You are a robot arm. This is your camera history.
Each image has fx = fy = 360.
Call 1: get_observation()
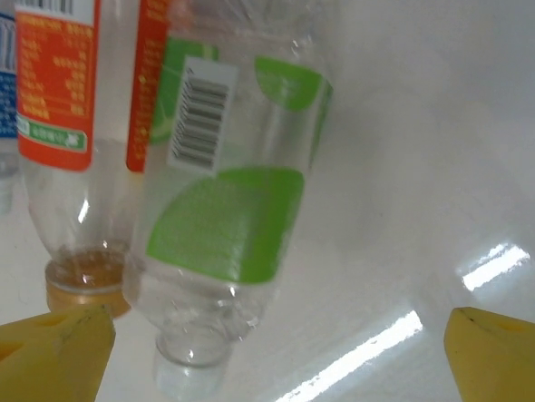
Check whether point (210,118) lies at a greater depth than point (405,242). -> No
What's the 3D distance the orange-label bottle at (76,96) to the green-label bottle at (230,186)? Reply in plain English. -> Taking depth into account, the orange-label bottle at (76,96) and the green-label bottle at (230,186) are 5.9 centimeters apart.
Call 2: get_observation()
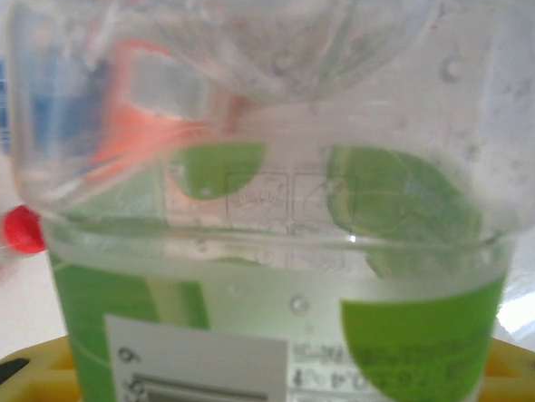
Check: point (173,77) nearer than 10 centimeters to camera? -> No
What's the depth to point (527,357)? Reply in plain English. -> Point (527,357) appears at a camera distance of 6.5 centimeters.
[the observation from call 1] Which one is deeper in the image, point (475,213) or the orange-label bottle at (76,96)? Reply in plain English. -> For the orange-label bottle at (76,96) versus point (475,213), the deeper object is point (475,213).
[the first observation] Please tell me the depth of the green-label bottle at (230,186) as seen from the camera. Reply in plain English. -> The green-label bottle at (230,186) is at a depth of 11.1 centimeters.
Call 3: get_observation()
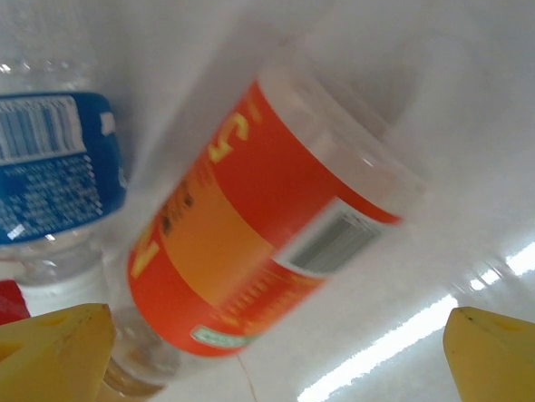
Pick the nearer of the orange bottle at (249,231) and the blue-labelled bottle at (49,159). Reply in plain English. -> Out of the orange bottle at (249,231) and the blue-labelled bottle at (49,159), closest to the camera is the orange bottle.
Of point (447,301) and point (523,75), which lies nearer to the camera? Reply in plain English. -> Checking point (447,301) against point (523,75), the one with less depth is point (523,75).
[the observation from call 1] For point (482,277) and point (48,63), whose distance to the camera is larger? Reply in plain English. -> Of point (482,277) and point (48,63), the more distant from the viewpoint is point (482,277).
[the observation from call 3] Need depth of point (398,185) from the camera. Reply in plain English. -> Point (398,185) appears at a camera distance of 8.9 centimeters.
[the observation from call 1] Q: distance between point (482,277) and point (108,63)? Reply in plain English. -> Taking depth into account, point (482,277) and point (108,63) are 17.0 centimeters apart.
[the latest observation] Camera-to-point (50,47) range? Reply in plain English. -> Point (50,47) lies at roughly 15.9 centimeters from the camera.
